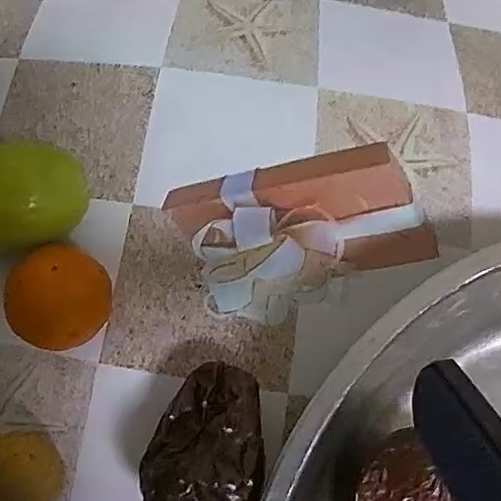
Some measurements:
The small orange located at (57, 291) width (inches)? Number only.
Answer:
1.4
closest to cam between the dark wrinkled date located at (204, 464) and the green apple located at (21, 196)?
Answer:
dark wrinkled date
